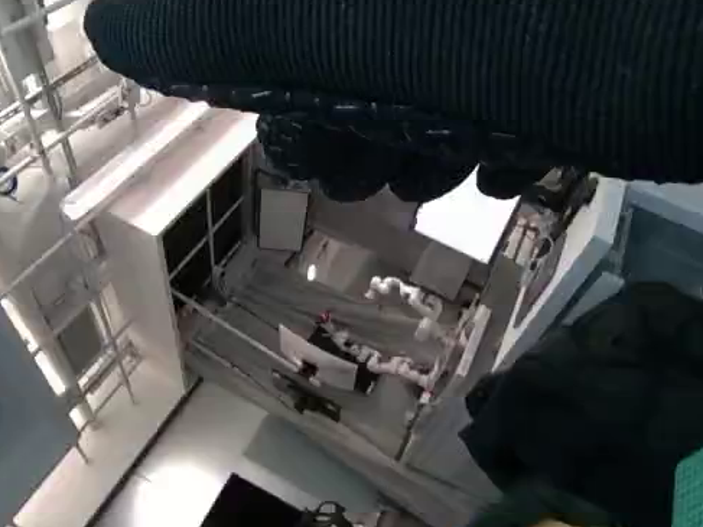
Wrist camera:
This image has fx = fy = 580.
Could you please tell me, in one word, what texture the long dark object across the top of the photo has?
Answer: Ribbed
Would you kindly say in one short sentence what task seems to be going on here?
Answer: No specific task is clear from this view, though it looks like a robot work area.
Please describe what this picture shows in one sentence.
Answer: A tilted view of an indoor workspace shows white jointed robot arms, pale panels and metal framing, with large dark objects close to the camera.
How far does the camera sit from the point at pixel column 498, row 41? No need to be exact.
Answer: Roughly 6 centimetres
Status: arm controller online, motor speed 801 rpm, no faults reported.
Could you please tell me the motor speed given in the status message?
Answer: The motor speed is 801 rpm.
